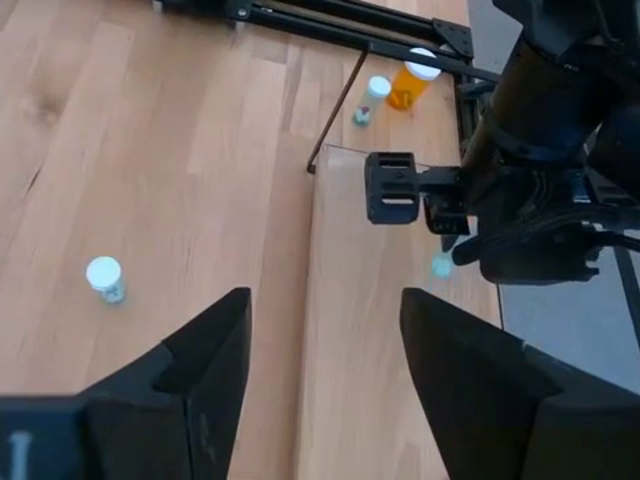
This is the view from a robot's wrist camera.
> the move, not forward, that aims the claw at the small bottle at <379, 88>?
0.102 meters to the right / 0.039 meters up
> How far must I push the gripper forward so the fingertips line up with the small bottle at <379, 88>?
Around 0.429 meters
